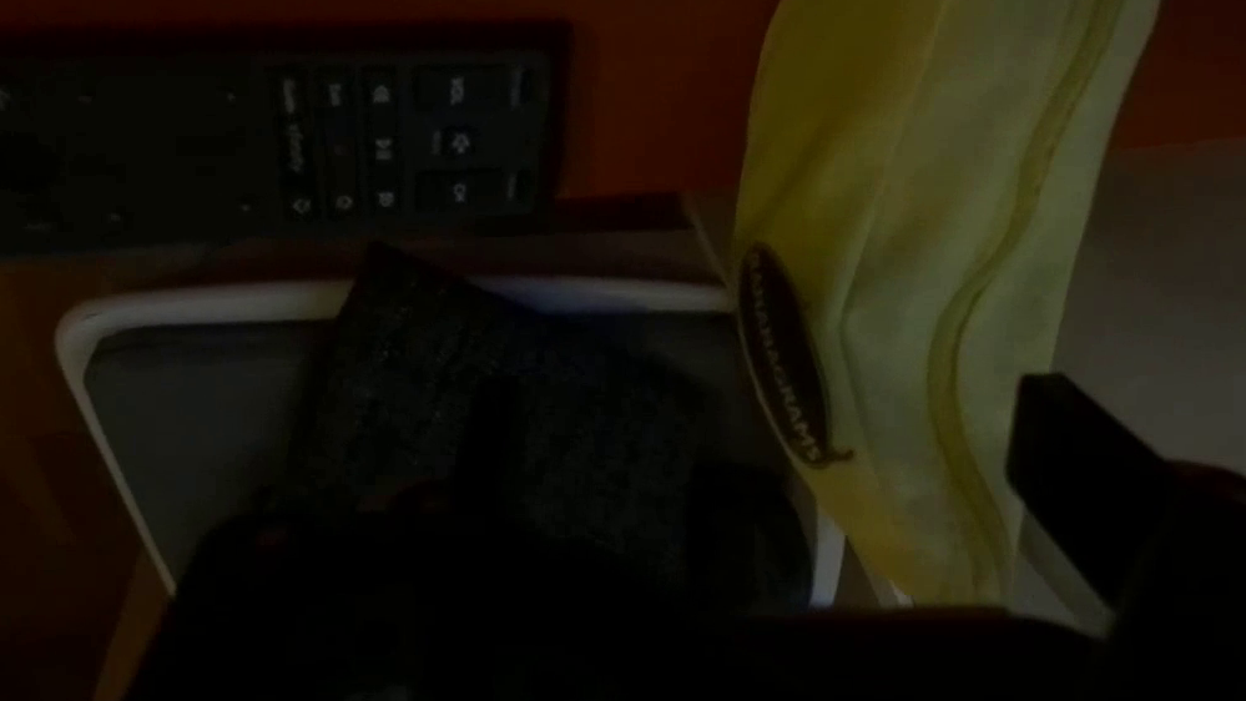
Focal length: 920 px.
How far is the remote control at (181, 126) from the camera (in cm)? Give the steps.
Actual size: about 4.2 cm
Endpoints: (177, 31), (187, 241)
Size in the image = sqrt((187 - 177)^2 + (241 - 31)^2) = 210 px
Depth = focal length * actual size / size in the image = 920 * 4.2 / 210 = 18.4 cm
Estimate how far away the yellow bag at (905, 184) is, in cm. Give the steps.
Actual size: about 7.0 cm
Endpoints: (748, 144), (1083, 229)
Size in the image = sqrt((1083 - 748)^2 + (229 - 144)^2) = 346 px
Depth = focal length * actual size / size in the image = 920 * 7.0 / 346 = 18.6 cm
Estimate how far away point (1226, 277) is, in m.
0.41
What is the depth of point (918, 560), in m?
0.20
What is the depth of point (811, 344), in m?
0.19
